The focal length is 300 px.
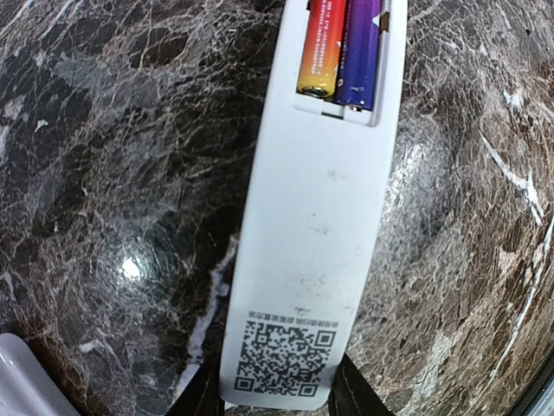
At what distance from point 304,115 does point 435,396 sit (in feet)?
0.49

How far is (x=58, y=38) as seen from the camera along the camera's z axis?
75mm

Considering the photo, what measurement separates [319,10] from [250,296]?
0.08m

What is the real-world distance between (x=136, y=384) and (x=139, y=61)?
11.5cm

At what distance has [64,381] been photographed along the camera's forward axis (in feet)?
0.29

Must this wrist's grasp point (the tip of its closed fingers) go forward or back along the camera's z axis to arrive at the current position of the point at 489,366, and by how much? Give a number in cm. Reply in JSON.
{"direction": "forward", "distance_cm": 2.8}

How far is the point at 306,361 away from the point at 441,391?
10.1 centimetres

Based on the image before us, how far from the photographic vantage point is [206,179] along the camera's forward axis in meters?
0.09

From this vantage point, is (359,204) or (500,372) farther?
(500,372)

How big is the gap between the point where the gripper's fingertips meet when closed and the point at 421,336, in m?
0.06

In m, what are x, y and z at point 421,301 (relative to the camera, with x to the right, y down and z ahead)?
(0.062, 0.037, 0.105)

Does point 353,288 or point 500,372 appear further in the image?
point 500,372

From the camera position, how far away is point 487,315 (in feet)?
0.37

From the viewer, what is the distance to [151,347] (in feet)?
0.30

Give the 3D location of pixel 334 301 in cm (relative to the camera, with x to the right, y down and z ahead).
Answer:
(1.7, 2.4, 7.5)

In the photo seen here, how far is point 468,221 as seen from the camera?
10.5 centimetres

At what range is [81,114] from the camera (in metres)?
0.08

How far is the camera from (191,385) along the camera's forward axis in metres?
0.07

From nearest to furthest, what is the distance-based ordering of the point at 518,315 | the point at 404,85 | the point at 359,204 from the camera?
the point at 359,204 < the point at 404,85 < the point at 518,315

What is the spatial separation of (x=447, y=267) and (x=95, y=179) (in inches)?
5.30

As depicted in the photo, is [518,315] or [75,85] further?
[518,315]

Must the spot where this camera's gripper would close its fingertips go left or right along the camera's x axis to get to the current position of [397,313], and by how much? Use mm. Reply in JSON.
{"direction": "right", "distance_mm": 48}

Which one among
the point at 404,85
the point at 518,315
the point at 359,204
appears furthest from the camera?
the point at 518,315

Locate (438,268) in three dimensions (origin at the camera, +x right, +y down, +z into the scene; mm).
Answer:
(68, 24, 105)

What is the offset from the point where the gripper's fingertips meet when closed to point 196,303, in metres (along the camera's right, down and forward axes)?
(-0.026, -0.023, 0.000)

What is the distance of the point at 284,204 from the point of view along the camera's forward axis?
7.1cm

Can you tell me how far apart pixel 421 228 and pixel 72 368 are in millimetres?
147
